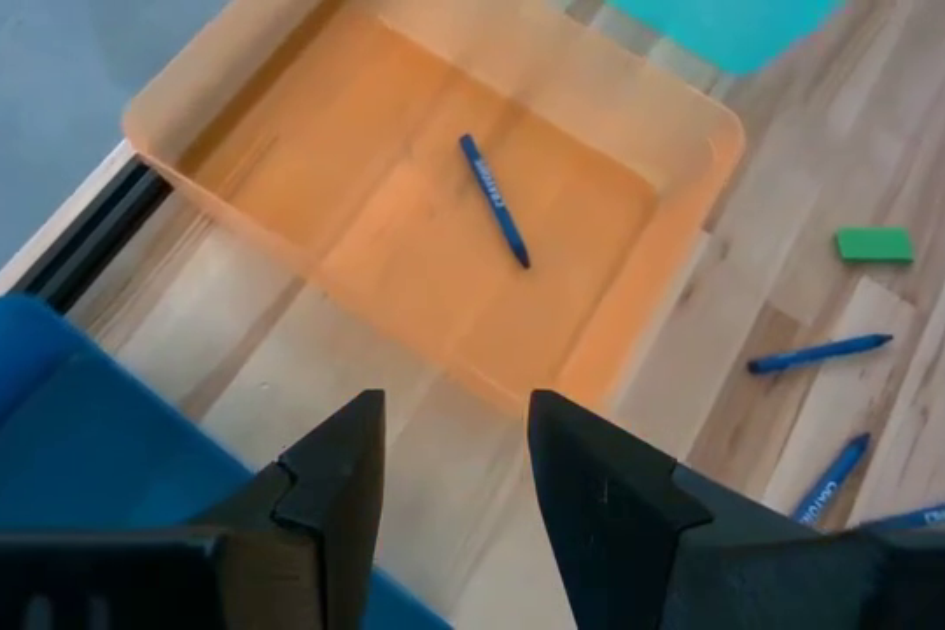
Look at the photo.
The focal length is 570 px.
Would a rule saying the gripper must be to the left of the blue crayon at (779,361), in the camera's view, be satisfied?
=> Yes
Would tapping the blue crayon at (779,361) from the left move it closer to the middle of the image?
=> No
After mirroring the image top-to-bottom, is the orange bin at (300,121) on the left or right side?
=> Left
